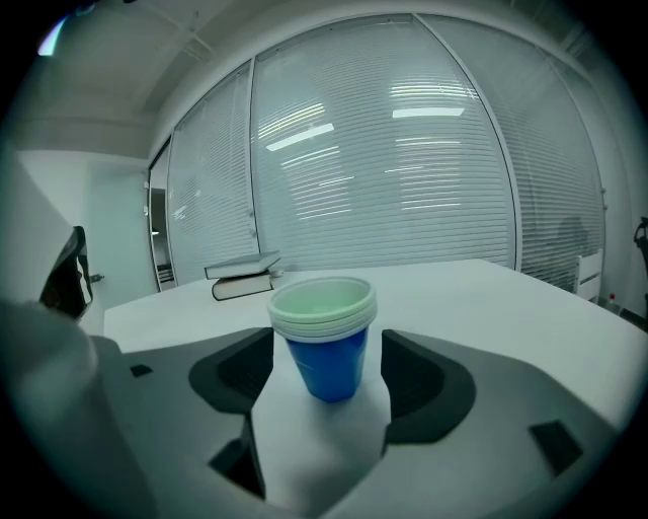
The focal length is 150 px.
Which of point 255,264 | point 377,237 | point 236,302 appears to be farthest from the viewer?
point 377,237

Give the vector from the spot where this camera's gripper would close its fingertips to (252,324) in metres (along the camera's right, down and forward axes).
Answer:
(-0.120, 0.078, 0.128)

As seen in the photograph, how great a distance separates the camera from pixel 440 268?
15.00 inches

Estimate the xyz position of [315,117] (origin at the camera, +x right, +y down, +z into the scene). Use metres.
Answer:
(-0.046, -0.582, 0.548)

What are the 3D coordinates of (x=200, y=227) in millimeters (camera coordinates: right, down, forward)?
(-821, -144, 836)

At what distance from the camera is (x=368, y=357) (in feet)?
0.470

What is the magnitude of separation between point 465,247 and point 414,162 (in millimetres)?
365

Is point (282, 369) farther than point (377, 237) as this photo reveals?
No

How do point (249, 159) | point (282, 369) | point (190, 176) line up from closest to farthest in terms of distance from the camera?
1. point (282, 369)
2. point (249, 159)
3. point (190, 176)

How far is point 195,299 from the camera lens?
0.378 m

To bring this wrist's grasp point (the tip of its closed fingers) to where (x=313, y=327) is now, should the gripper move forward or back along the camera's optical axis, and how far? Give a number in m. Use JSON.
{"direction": "back", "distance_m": 0.036}

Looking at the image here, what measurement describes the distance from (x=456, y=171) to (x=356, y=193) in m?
0.390

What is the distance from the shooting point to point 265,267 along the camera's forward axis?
0.428 meters

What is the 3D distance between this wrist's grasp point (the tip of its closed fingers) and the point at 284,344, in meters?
0.118

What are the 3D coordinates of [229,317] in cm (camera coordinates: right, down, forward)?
(-19.4, 13.7, 26.2)

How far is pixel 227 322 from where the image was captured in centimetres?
24.4

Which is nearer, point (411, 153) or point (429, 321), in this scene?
point (429, 321)

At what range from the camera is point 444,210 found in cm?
45.9

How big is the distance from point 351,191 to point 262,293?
0.464m

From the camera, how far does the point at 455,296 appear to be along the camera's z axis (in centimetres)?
21.9

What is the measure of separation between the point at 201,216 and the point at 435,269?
1.234 m

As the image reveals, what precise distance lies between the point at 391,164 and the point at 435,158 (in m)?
0.174

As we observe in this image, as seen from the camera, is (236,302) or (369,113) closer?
(236,302)

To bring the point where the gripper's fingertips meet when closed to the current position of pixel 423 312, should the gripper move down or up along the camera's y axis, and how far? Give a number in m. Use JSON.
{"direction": "down", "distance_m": 0.044}

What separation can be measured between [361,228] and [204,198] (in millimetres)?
981

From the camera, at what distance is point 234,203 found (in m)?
0.728

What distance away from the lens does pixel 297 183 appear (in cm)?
61.4
